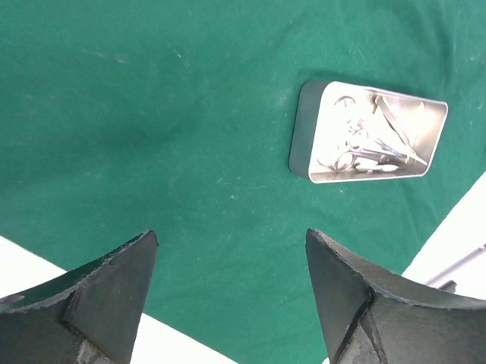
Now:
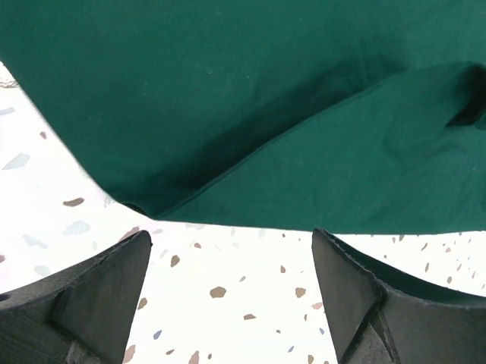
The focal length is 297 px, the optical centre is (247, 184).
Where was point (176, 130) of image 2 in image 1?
[95, 153]
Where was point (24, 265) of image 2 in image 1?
out of view
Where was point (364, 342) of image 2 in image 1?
on the gripper
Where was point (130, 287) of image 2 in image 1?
on the gripper
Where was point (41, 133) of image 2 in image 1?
out of view
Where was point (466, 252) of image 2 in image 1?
[468, 201]
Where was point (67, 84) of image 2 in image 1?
out of view
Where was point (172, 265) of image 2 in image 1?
hidden
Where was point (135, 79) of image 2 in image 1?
[12, 98]
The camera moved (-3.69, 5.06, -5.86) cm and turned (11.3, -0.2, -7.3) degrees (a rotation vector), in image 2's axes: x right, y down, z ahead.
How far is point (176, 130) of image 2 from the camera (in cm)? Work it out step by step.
In image 1: (95, 153)
Lens distortion: small
Corrected for the turn = (95, 153) rotated by (-11.3, 0.2, 7.3) degrees = (99, 193)
Disparity in x = 99 - 176 = -77 px
Pixels from centre = 99 - 247 = -148 px
Depth = (focal length * move right - pixels from centre * move ahead) / disparity = (297 * (-3.69) - (-148) * (-5.86)) / (-77) = (-1095.93 - 867.28) / (-77) = -1963.21 / (-77) = 25.5 cm
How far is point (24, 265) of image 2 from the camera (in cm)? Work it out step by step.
In image 1: out of view, so can't triangulate
Depth by eye ≈ 22.1 cm
